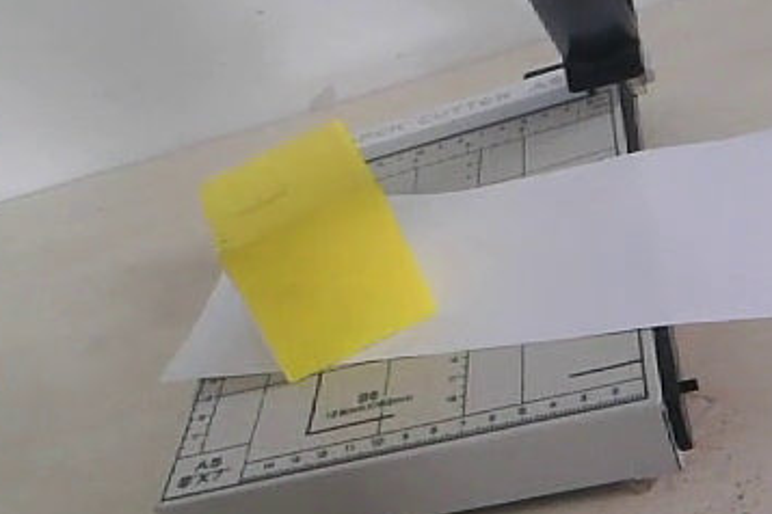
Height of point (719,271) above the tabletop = 0.040 m
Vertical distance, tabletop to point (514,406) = 0.039 m
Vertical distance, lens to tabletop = 0.258 m
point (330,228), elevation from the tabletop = 0.090 m
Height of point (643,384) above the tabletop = 0.039 m
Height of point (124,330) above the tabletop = 0.000 m
